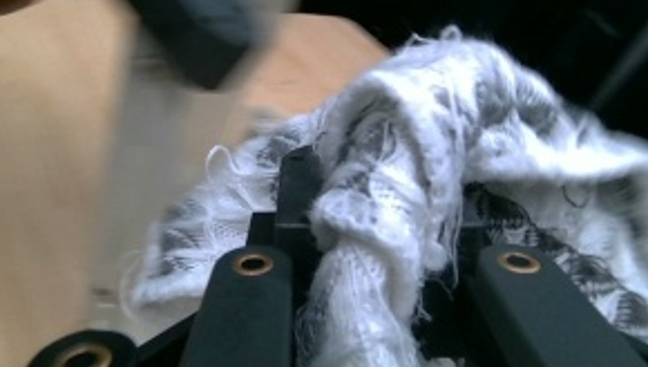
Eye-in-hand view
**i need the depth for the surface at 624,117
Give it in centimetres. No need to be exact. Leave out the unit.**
185

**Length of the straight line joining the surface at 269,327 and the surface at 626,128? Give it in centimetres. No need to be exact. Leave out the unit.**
214

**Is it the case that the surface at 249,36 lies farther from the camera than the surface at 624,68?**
No

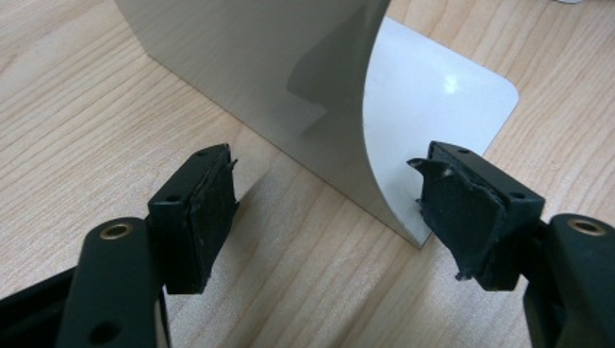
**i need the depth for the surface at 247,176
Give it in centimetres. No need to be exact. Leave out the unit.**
11

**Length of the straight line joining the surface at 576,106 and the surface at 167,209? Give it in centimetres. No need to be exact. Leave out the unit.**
15

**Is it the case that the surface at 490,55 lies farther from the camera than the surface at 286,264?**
Yes

